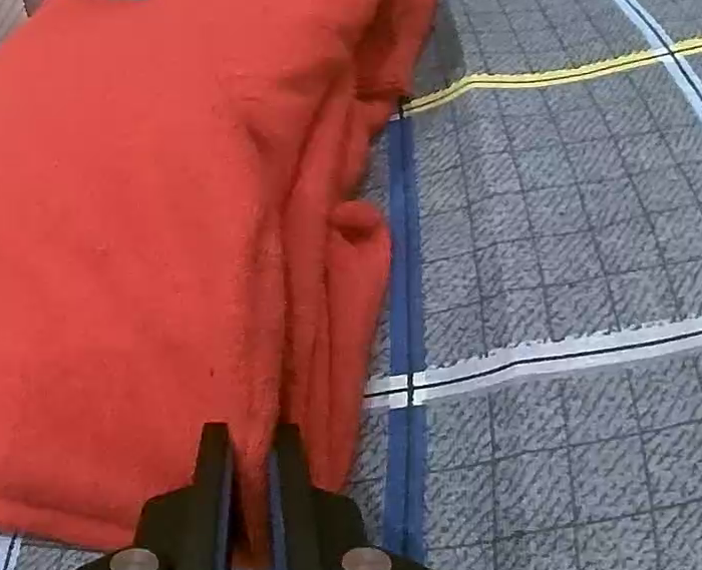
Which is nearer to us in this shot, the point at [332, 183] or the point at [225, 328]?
The point at [225, 328].
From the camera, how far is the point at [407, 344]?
146 mm.
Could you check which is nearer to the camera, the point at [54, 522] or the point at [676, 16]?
The point at [54, 522].
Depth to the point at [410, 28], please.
220 mm.
